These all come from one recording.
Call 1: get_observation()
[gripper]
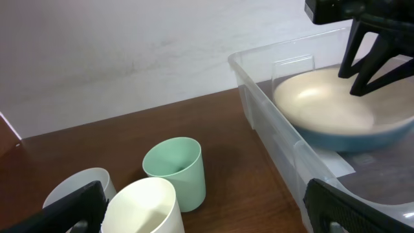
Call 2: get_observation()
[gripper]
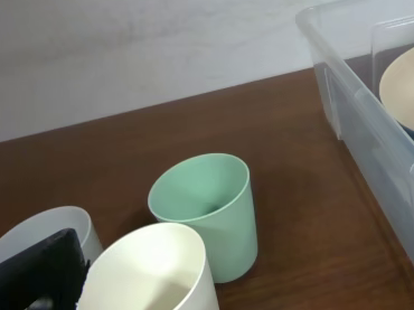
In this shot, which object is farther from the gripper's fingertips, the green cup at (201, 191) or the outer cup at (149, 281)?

The green cup

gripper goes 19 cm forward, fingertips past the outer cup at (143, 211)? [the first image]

Yes

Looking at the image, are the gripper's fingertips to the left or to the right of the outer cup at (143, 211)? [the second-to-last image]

Right

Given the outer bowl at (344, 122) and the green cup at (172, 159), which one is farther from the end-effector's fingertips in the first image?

The outer bowl

